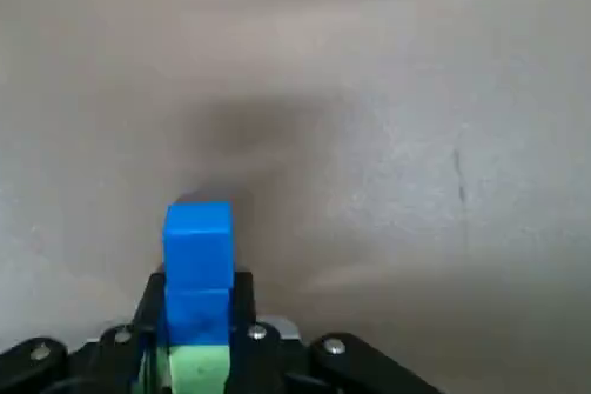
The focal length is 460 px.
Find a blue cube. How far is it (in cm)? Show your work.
Position in the image: (197, 231)
Endpoints: (197, 202), (199, 288)
Span in pixels = sqrt((199 - 197)**2 + (288 - 202)**2) = 86 px
Real span ~ 2.5 cm
Depth = focal length * real span / span in pixels = 460 * 2.5 / 86 = 13.4 cm
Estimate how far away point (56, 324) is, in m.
0.16
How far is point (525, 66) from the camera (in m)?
0.14
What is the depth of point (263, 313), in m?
0.16
